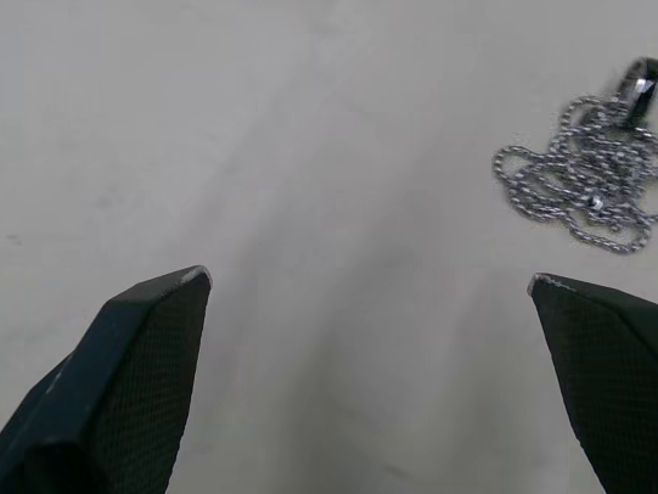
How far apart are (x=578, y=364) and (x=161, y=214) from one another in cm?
11.1

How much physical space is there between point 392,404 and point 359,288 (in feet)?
0.099

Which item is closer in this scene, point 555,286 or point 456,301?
point 555,286

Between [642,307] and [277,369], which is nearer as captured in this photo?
[642,307]

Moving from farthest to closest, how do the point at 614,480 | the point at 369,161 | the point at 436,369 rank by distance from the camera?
the point at 369,161 > the point at 436,369 > the point at 614,480

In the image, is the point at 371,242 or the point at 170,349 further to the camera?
the point at 371,242

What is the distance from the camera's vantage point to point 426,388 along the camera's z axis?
0.375 feet

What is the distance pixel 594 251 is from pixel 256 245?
94 mm

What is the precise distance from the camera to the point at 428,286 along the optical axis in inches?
4.97

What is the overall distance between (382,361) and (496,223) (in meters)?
0.052

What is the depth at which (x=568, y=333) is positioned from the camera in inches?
3.44

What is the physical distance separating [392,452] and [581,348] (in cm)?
4.9

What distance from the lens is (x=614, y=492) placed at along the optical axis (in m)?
0.072

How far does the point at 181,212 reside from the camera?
5.37 inches

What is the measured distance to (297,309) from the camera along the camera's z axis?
0.407ft

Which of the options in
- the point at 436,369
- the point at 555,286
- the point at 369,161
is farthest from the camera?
the point at 369,161

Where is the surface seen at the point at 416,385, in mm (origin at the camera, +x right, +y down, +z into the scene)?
(21, 33, 115)

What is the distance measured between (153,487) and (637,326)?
0.076 m

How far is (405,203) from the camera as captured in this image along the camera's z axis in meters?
0.135

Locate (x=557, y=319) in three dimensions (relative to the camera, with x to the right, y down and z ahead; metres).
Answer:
(0.045, 0.014, 0.092)

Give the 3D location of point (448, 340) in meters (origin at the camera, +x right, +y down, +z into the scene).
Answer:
(0.030, 0.023, 0.120)

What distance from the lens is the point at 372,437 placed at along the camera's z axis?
0.111 m

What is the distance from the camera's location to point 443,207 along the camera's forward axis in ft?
0.444
